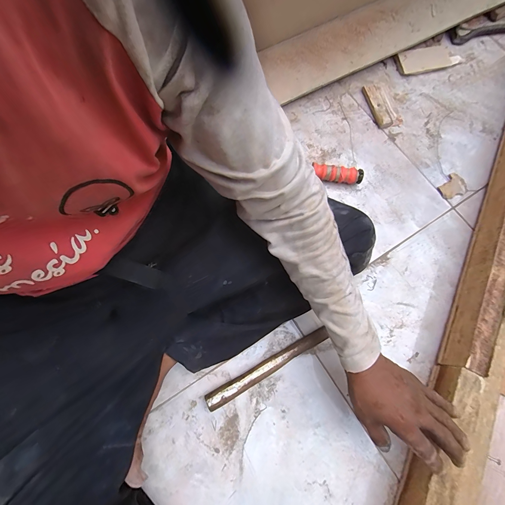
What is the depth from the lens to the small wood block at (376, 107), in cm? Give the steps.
Opposite edges: (368, 85), (389, 127)
True size across the view: about 10.5 cm
Apparent size = sqrt((389 - 368)^2 + (127 - 85)^2) = 47 px
Focal length: about 280 px
Distance from the camera = focal length * true size / apparent size = 280 * 10.5 / 47 = 62.6 cm
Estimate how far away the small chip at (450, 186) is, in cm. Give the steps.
Opposite edges: (462, 178), (444, 198)
True size across the view: about 5.7 cm
Apparent size = sqrt((462 - 444)^2 + (198 - 178)^2) = 27 px
Distance from the camera = focal length * true size / apparent size = 280 * 5.7 / 27 = 59.1 cm
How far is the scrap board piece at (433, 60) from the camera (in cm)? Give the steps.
Opposite edges: (398, 69), (460, 56)
True size across the view: about 15.1 cm
Apparent size = sqrt((460 - 398)^2 + (69 - 56)^2) = 63 px
Distance from the camera = focal length * true size / apparent size = 280 * 15.1 / 63 = 67.1 cm
